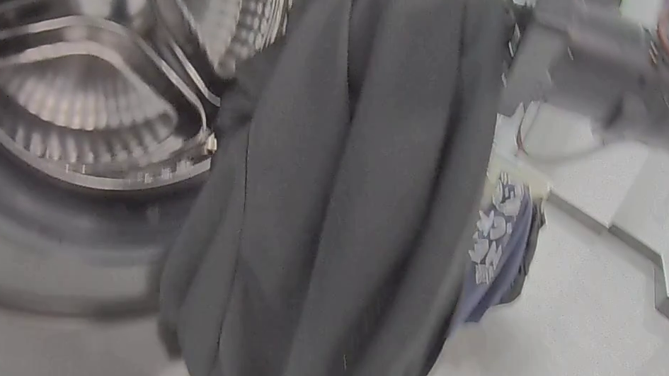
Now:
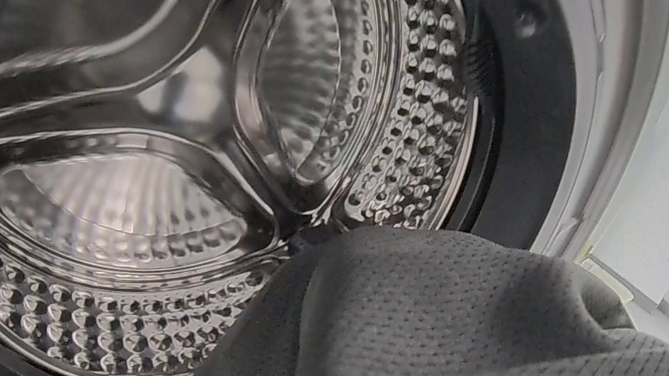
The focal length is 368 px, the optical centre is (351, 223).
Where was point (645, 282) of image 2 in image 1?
[594, 203]
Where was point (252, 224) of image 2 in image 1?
[181, 114]
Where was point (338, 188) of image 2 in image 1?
hidden
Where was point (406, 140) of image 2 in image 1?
hidden
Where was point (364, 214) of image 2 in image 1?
hidden
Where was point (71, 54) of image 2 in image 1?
out of view
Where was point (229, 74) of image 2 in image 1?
out of view
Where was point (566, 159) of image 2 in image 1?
out of view
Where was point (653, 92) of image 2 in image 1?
out of view
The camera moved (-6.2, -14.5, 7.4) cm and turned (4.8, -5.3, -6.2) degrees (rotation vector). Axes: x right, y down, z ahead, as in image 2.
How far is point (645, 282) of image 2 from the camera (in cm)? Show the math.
Same point in image 1: (594, 203)
Lens distortion: too large to triangulate
Depth by eye ≈ 183.3 cm
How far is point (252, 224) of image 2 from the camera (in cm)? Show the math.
Same point in image 1: (181, 114)
Lens distortion: too large to triangulate
Depth by eye ≈ 46.4 cm
